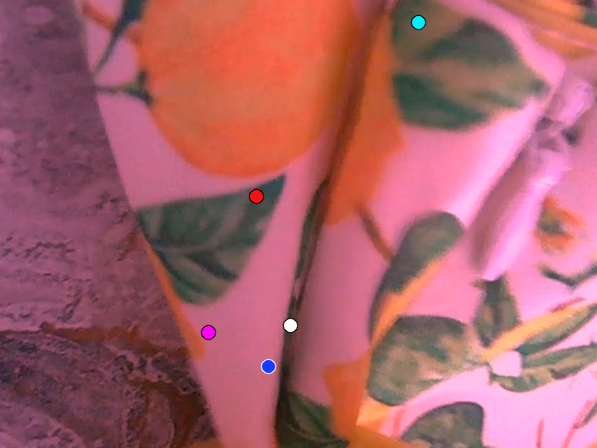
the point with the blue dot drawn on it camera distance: 6.4cm
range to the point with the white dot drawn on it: 6.5cm
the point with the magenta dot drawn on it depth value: 6.3cm
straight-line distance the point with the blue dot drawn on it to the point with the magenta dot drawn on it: 0.8cm
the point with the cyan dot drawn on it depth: 5.6cm
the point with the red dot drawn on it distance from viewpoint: 5.8cm
